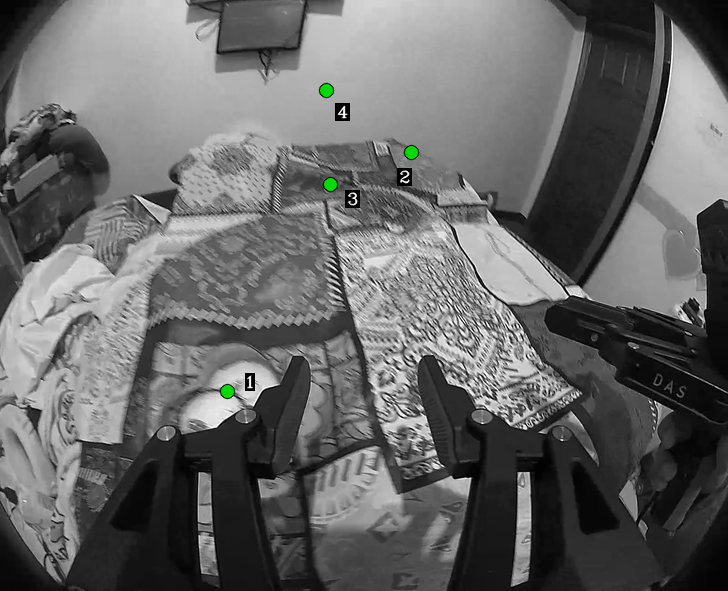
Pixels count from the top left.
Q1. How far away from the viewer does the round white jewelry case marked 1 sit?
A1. 181 millimetres

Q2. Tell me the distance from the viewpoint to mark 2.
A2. 784 millimetres

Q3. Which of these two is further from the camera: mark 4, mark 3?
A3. mark 4

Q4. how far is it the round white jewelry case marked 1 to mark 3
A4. 586 millimetres

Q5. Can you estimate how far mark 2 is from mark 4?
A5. 756 millimetres

